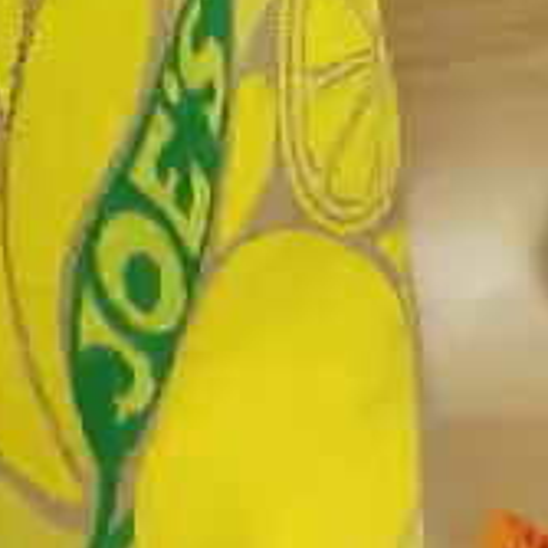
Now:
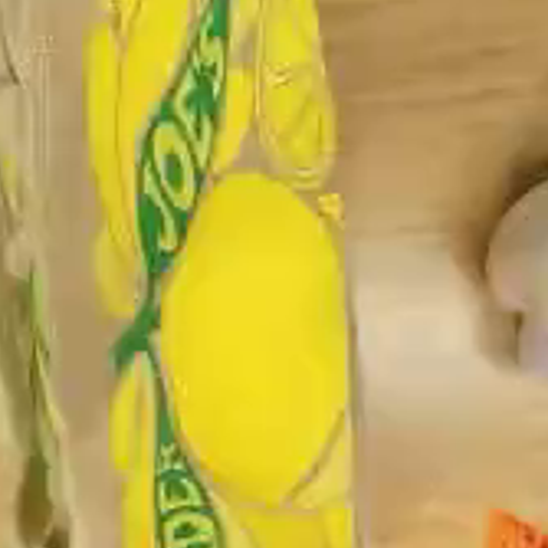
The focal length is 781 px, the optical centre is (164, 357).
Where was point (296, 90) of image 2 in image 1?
[345, 92]
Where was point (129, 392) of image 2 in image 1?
out of view
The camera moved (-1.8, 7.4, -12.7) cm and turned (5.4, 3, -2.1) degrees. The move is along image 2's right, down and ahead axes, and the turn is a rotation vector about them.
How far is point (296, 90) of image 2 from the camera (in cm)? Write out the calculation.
Match in image 1: (345, 92)
Lens distortion: small
Corrected for the turn = (345, 92) rotated by (-5.4, -3, 2.1) degrees = (306, 180)
Shift in y = 180 − 90 = 90 px
Pixels from centre = 180 − 357 = -177 px
Depth = (focal length × move down − pixels from centre × move ahead) ÷ shift = (781 × 7.4 − (-177) × (-12.7)) ÷ 90 = (5779.4 − 2247.9) ÷ 90 = 3531.5 ÷ 90 = 39.2 cm
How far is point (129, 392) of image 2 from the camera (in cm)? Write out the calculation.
Match in image 1: out of view, so can't triangulate
Depth by eye ≈ 27.8 cm
